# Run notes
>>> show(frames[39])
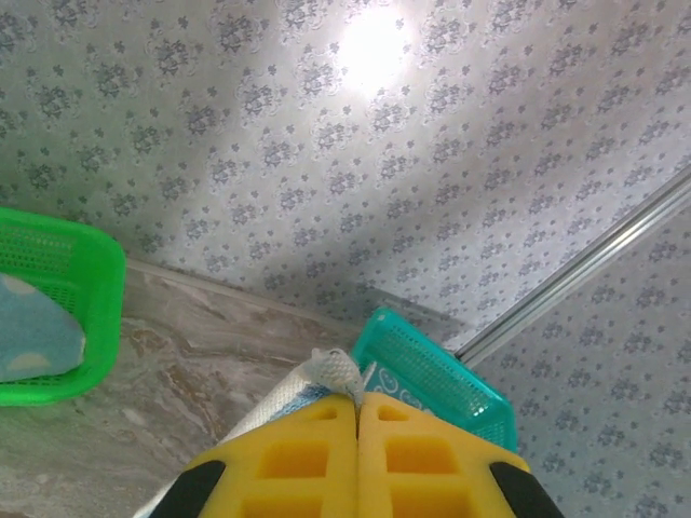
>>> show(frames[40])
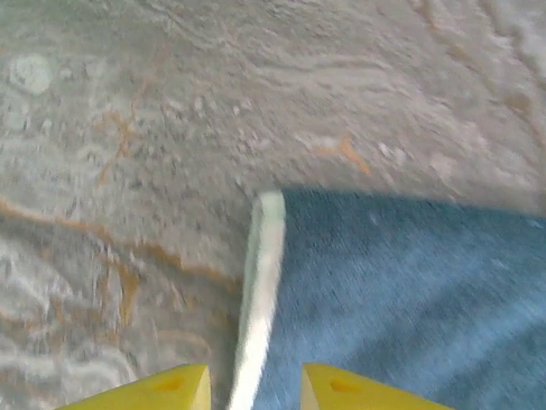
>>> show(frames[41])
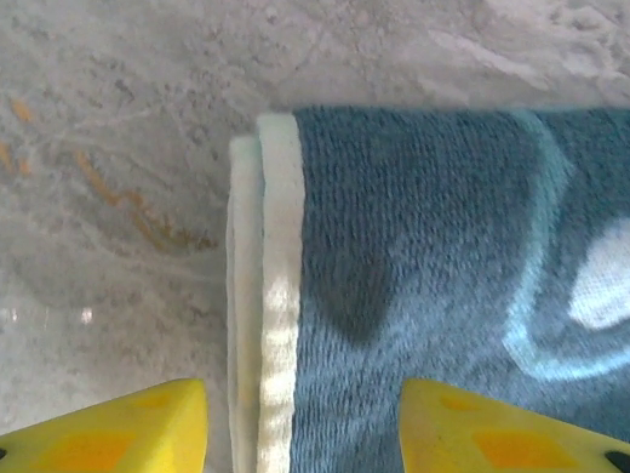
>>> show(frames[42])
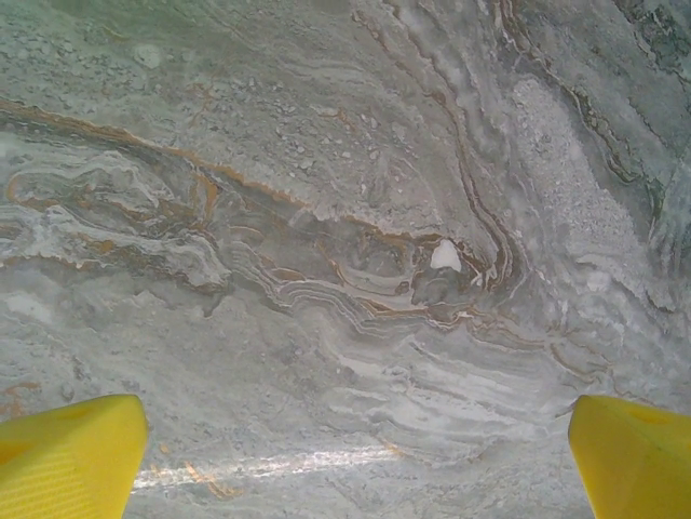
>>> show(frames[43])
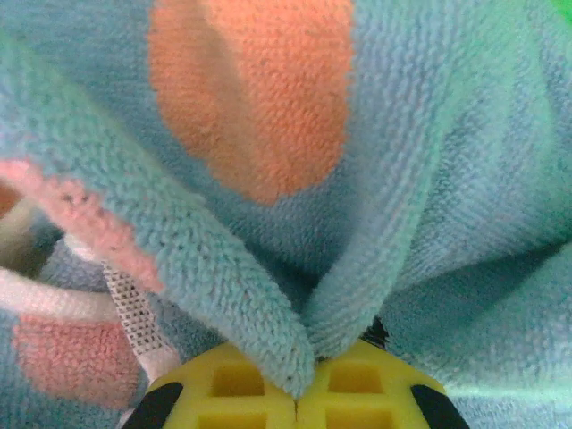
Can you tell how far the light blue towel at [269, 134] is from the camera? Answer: The distance from the camera to the light blue towel at [269, 134] comes out to 79 mm.
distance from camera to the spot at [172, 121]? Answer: From the viewpoint of this photo, the spot at [172, 121] is 84 mm away.
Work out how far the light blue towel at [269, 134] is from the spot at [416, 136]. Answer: The estimated distance from the spot at [416, 136] to the light blue towel at [269, 134] is 31 mm.
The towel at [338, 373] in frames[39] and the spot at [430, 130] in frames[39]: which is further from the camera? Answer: Of the towel at [338, 373] in frames[39] and the spot at [430, 130] in frames[39], the one sitting further away is the spot at [430, 130] in frames[39].
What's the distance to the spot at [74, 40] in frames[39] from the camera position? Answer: The spot at [74, 40] in frames[39] is at a depth of 506 mm.
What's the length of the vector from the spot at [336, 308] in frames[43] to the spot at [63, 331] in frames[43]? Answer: The 3D distance between the spot at [336, 308] in frames[43] and the spot at [63, 331] in frames[43] comes to 74 mm.
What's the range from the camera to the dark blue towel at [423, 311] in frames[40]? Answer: The range from the camera to the dark blue towel at [423, 311] in frames[40] is 140 mm.
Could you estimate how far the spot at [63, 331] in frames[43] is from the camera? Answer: The z-distance from the camera to the spot at [63, 331] in frames[43] is 93 mm.
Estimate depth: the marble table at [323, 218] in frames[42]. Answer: The marble table at [323, 218] in frames[42] has a depth from the camera of 216 mm.
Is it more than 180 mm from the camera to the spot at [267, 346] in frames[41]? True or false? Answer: false
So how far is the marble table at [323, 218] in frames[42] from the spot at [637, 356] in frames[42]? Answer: The vector from the marble table at [323, 218] in frames[42] to the spot at [637, 356] in frames[42] has a length of 271 mm.
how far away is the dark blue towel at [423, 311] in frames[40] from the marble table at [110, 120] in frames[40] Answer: Going straight from the marble table at [110, 120] in frames[40] to the dark blue towel at [423, 311] in frames[40] covers 110 mm.
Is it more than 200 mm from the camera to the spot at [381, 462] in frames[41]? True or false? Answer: false
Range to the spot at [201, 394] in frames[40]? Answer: The depth of the spot at [201, 394] in frames[40] is 78 mm.
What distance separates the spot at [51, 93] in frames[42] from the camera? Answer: Looking through the camera, the spot at [51, 93] in frames[42] is about 168 mm away.
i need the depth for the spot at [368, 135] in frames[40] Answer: Seen from the camera, the spot at [368, 135] in frames[40] lies at a depth of 140 mm.
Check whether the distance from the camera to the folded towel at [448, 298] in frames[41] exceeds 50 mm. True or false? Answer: true
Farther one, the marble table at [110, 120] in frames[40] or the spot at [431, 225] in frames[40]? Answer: Checking the marble table at [110, 120] in frames[40] against the spot at [431, 225] in frames[40], the farther from the camera turns out to be the spot at [431, 225] in frames[40].
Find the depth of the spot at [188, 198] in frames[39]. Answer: Along the camera's viewing axis, the spot at [188, 198] in frames[39] is 682 mm out.
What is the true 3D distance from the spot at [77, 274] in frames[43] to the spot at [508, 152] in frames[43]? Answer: In the real scene, the spot at [77, 274] in frames[43] and the spot at [508, 152] in frames[43] are separated by 111 mm, point to point.
